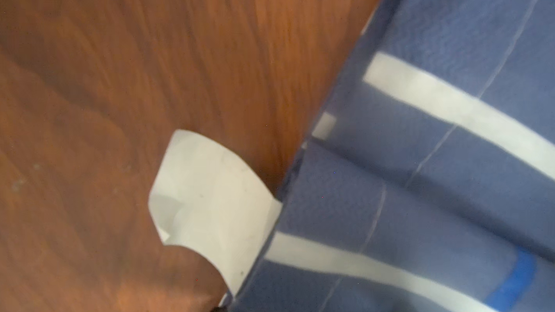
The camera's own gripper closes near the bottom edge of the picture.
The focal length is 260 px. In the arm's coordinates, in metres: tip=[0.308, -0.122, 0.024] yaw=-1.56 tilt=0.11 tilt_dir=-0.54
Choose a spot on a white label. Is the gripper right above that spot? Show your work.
White label: at (211, 207)
Going straight down, the gripper lands at: (315, 306)
Gap right in the image ≈ -0.035 m
Gap up in the image ≈ 0.035 m
Image right, in the arm's axes = (cos(yaw), sin(yaw)) = (cos(-1.56), sin(-1.56)) = (0.011, -1.000)
Image up, in the arm's axes = (-sin(yaw), cos(yaw)) = (1.000, 0.011)
Move = gap right · image right + gap up · image up = -0.035 · (0.011, -1.000) + 0.035 · (1.000, 0.011) = (0.035, 0.035) m
Target = tip + move = (0.308, -0.122) + (0.035, 0.035) = (0.343, -0.087) m
Distance to move = √(0.035² + 0.035²) = 0.049 m
Lined up (within 0.02 m)? 0.049 ≥ 0.02, so no
